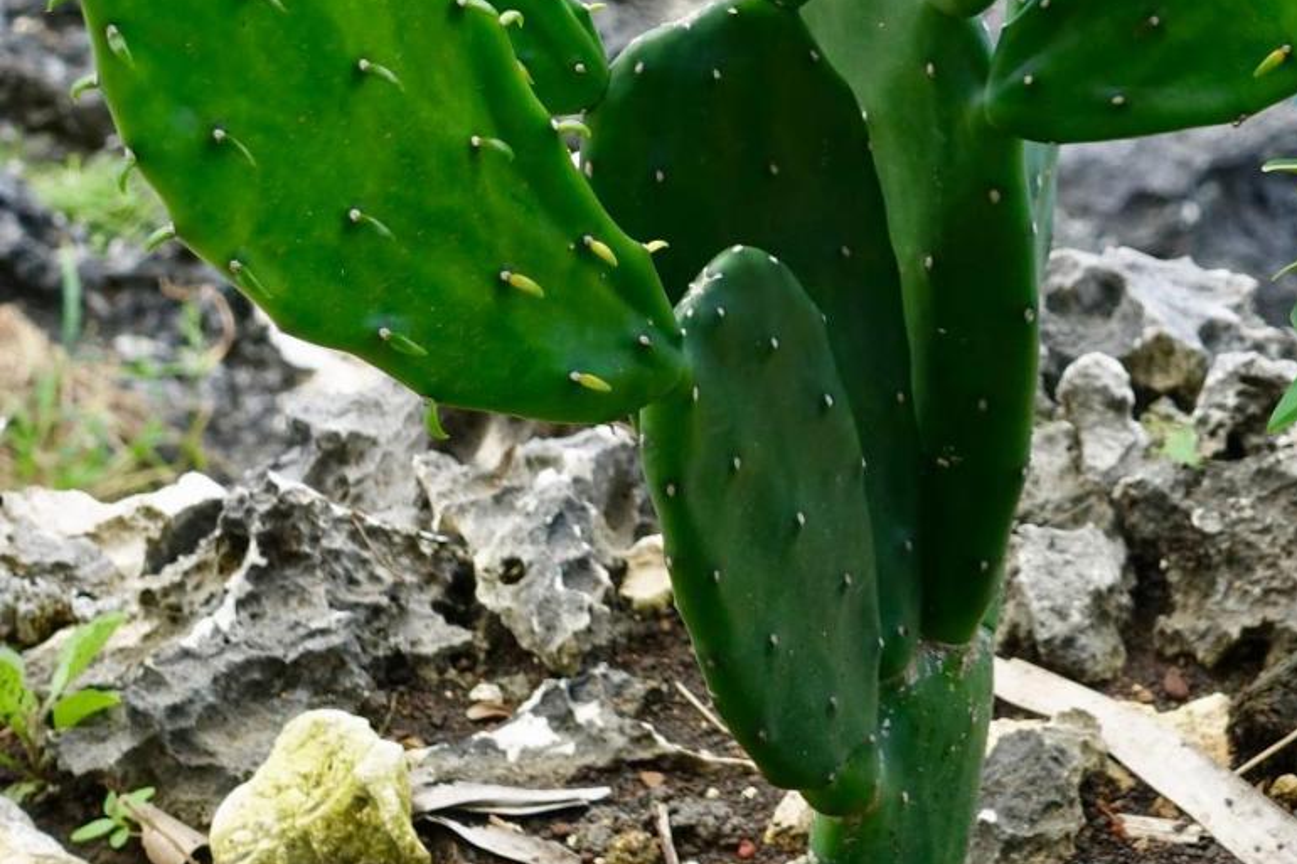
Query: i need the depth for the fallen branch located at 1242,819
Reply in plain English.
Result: The distance from the camera to the fallen branch located at 1242,819 is 1.38 meters.
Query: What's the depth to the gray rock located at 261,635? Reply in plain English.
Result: The gray rock located at 261,635 has a depth from the camera of 1.45 meters.
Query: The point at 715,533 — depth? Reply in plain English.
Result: Measured from the camera, the point at 715,533 is 1.11 meters away.
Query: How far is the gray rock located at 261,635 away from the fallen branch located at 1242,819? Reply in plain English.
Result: distance from the gray rock located at 261,635 to the fallen branch located at 1242,819 is roughly 0.37 meters
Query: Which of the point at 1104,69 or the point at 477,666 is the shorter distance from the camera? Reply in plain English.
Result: Looking at the point at 1104,69 and the point at 477,666, the camera sits closer to the point at 1104,69.
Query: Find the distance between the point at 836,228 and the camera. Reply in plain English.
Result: The point at 836,228 sits 1.20 meters from the camera.
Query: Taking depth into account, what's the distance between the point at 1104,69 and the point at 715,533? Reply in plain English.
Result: Measured in 3D, the distance from the point at 1104,69 to the point at 715,533 is 0.17 meters.
